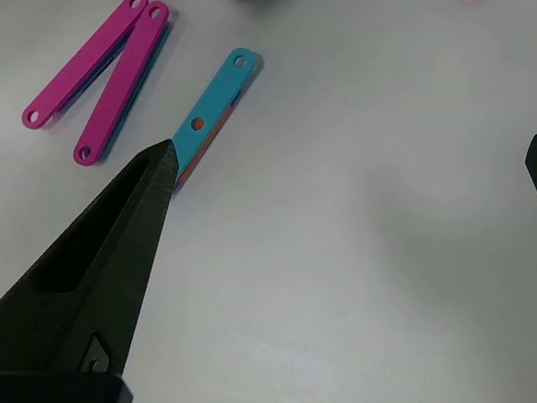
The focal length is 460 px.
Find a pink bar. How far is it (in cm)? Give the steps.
Position in the image: (150, 27)
Edge pixels: (82, 164), (162, 3)
Apparent span = sqrt((162 - 82)^2 + (164 - 3)^2) = 180 px
Physical span: about 12.8 cm
Depth = focal length * physical span / apparent span = 460 * 12.8 / 180 = 32.7 cm
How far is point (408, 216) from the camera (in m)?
0.268
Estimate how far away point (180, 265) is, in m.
0.291
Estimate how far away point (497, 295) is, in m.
0.248
